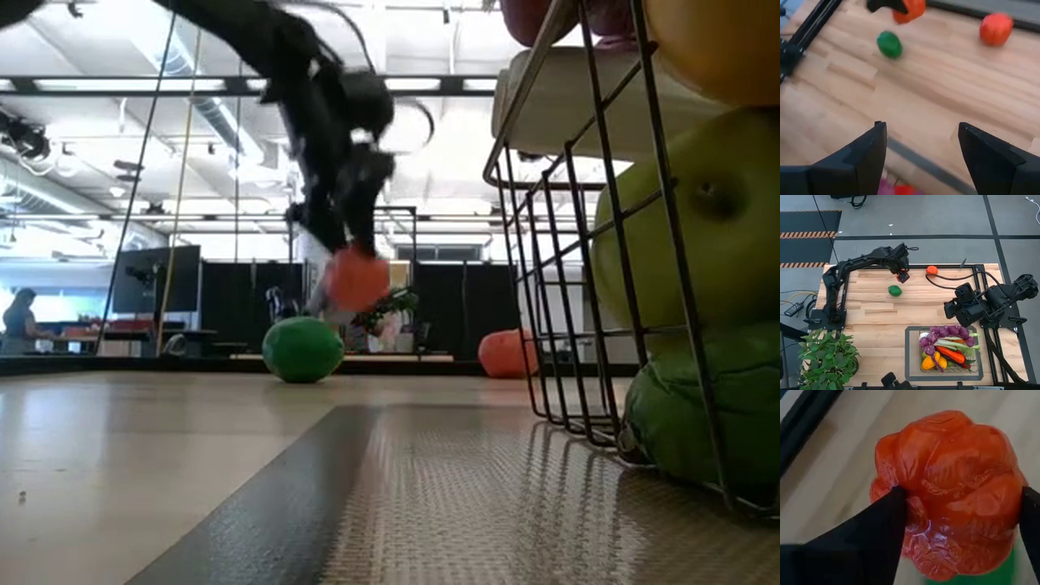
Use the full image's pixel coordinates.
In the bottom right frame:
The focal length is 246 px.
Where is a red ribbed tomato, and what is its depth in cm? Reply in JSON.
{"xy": [948, 490], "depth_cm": 9.5}
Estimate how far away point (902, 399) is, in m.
0.226
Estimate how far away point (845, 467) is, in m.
0.223
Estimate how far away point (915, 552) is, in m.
0.109
